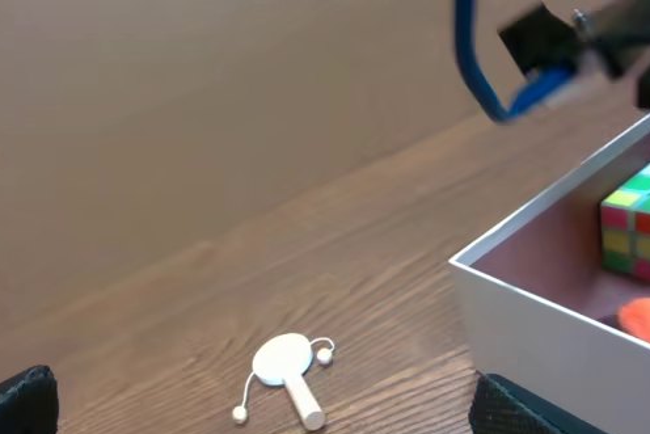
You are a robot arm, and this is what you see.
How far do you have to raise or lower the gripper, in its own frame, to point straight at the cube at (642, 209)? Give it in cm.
Move the gripper 2.4 centimetres down.
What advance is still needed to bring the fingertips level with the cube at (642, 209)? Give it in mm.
Estimated 165 millimetres.
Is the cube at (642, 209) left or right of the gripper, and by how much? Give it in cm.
Looks like 22.6 centimetres right.
